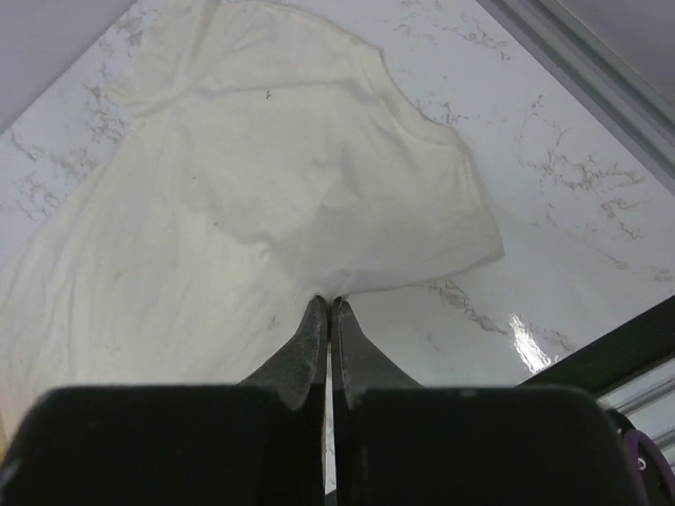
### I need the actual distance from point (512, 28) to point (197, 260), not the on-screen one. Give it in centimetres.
41.6 centimetres

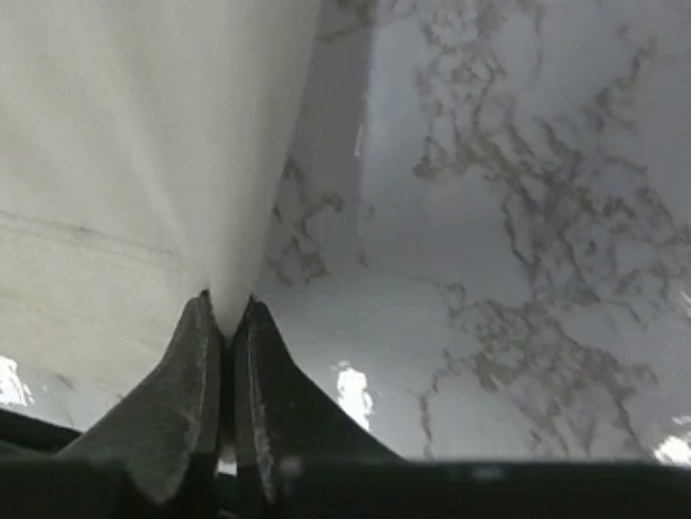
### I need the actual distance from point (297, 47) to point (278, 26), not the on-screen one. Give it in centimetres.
0.5 centimetres

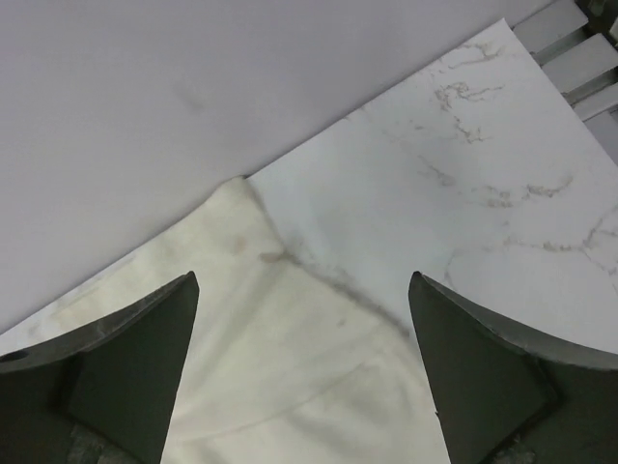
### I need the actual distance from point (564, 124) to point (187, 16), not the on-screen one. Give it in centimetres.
18.2 centimetres

